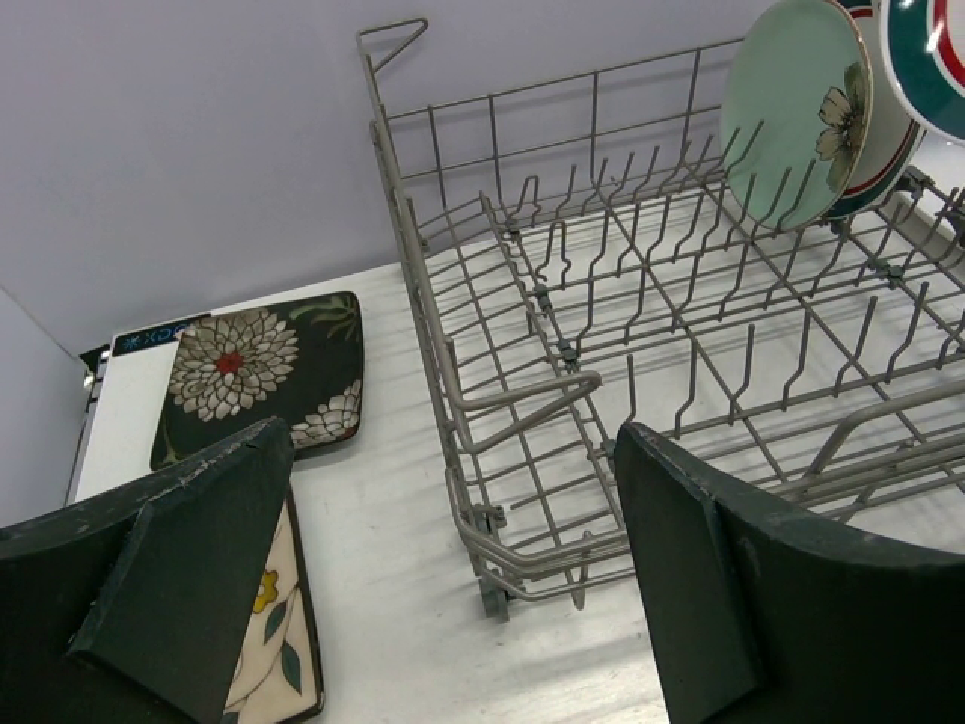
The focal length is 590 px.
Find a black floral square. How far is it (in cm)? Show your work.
Location: (287, 361)
Edge pixels: (169, 386), (362, 372)
Span in pixels = sqrt((362 - 169)**2 + (386 - 372)**2) = 194 px
Physical span ~ 19.4 cm
Distance = focal length * physical span / span in pixels = 590 * 19.4 / 194 = 59.0 cm
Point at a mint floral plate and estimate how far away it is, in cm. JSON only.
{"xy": [795, 109], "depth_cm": 53.3}
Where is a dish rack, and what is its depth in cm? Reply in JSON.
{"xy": [581, 255], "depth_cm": 63.2}
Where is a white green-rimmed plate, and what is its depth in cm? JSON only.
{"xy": [893, 136], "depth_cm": 48.9}
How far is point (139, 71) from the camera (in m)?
0.489
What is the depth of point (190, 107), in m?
0.519
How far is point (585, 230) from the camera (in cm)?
66.0
